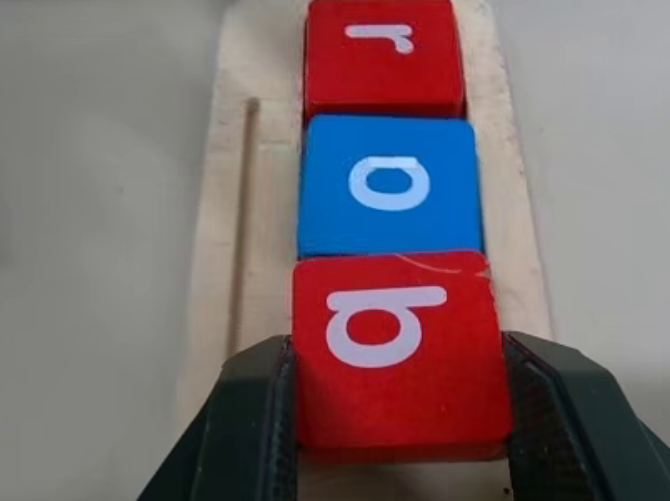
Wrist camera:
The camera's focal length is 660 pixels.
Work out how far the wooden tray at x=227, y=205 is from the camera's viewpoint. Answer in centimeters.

11.9

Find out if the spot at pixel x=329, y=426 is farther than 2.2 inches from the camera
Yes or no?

yes

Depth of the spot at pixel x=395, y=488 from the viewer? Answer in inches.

3.7

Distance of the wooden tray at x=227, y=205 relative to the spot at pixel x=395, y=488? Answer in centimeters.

5.7

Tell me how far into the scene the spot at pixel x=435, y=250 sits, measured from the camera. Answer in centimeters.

10.6

